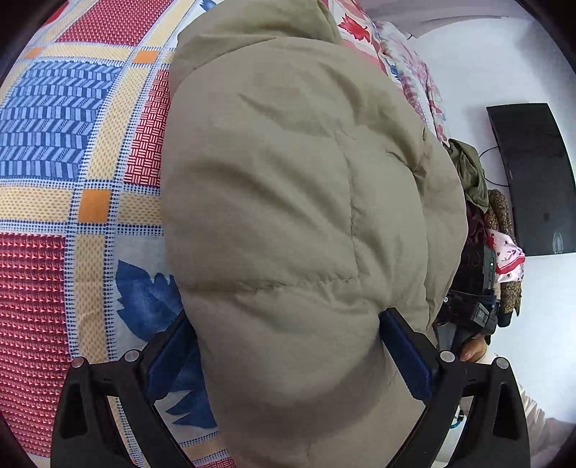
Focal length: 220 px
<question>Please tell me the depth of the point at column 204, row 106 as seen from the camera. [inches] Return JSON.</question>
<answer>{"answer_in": 3.0}</answer>
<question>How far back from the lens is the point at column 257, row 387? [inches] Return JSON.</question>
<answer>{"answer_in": 3.1}</answer>
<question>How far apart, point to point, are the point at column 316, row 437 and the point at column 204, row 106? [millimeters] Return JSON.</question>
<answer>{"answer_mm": 166}</answer>
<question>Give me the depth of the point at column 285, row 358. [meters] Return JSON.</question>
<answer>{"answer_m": 0.079}</answer>
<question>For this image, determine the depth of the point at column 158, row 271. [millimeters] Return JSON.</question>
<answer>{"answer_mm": 113}</answer>
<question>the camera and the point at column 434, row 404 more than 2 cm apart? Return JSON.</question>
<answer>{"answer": true}</answer>
